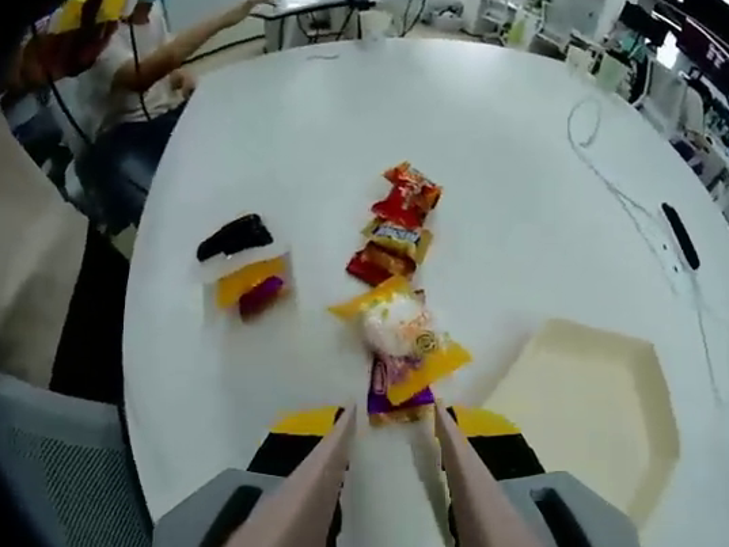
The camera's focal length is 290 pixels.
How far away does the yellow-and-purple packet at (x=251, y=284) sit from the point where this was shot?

17.3 centimetres.

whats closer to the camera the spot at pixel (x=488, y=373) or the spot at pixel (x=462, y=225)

The spot at pixel (x=488, y=373).

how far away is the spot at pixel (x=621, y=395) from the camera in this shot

14.3 centimetres.

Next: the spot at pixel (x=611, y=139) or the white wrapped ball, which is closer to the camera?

The white wrapped ball.

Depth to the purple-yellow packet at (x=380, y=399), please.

15.1 centimetres.

